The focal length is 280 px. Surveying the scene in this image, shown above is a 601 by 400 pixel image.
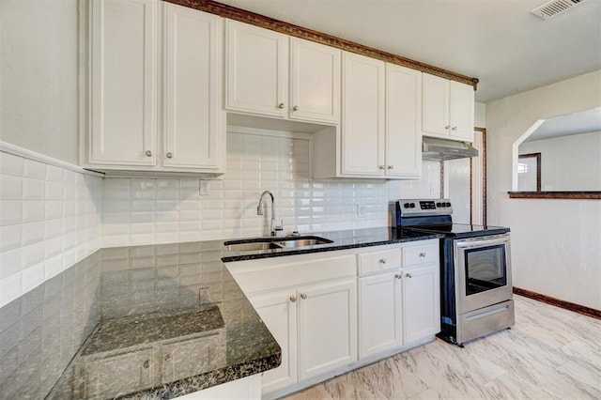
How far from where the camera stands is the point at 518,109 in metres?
3.38

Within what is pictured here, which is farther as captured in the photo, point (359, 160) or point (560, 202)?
point (560, 202)

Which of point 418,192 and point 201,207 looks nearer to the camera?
point 201,207

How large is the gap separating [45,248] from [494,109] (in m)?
4.57

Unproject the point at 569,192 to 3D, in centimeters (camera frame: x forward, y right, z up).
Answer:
(298, 289, 8)

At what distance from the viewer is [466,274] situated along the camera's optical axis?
2252mm

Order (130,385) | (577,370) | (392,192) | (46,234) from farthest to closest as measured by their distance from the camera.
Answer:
(392,192) > (577,370) > (46,234) > (130,385)

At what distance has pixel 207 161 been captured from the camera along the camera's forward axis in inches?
66.6

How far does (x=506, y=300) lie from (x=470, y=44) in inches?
87.2

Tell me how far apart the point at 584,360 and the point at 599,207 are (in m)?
1.58

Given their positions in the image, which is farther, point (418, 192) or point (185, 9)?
point (418, 192)

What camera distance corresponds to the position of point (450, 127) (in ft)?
8.63

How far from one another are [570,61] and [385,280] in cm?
270

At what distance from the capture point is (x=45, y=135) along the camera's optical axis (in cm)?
107

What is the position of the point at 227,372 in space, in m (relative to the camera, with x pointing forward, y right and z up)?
(0.52, -0.14, -0.32)

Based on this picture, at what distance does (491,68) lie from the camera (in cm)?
266

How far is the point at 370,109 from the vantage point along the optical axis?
7.38ft

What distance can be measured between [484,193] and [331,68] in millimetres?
2876

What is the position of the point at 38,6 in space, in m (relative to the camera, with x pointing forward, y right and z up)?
(1.02, -0.96, 0.71)

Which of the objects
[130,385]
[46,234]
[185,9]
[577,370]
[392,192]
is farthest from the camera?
[392,192]

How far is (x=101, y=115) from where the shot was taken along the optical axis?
1.47 metres

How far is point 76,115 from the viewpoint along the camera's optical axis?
1.42 m

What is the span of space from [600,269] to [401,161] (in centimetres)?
234
